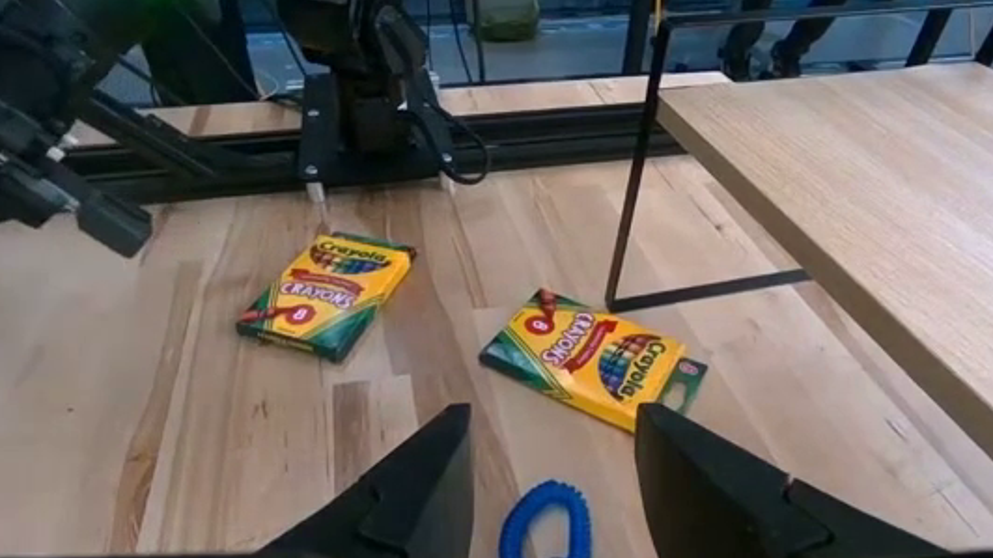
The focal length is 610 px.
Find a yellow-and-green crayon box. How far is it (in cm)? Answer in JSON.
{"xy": [581, 355], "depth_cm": 34.9}
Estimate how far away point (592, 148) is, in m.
0.542
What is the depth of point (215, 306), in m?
0.390
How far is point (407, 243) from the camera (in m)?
0.448
